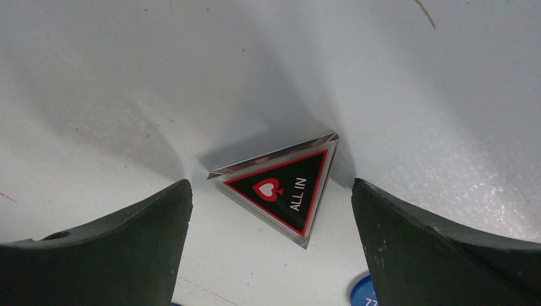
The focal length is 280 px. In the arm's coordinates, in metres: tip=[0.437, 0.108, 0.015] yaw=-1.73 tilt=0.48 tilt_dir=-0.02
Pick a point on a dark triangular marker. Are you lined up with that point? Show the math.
Dark triangular marker: pixel (275, 183)
Going straight down, the gripper lands at: (271, 185)
Error right in the image ≈ 0.002 m
Error up in the image ≈ 0.003 m
Image right, in the arm's axes = (cos(yaw), sin(yaw)) = (cos(-1.73), sin(-1.73)) = (-0.159, -0.987)
Image up, in the arm's axes = (-sin(yaw), cos(yaw)) = (0.987, -0.159)
Move = error right * image right + error up * image up = 0.002 * (-0.159, -0.987) + 0.003 * (0.987, -0.159) = (0.003, -0.002) m
Target = tip + move = (0.437, 0.108) + (0.003, -0.002) = (0.440, 0.106) m
Length of the move = sqrt(0.003^2 + (-0.002)^2) = 0.004 m
Lined up (within 0.02 m)? 0.004 < 0.02, so yes
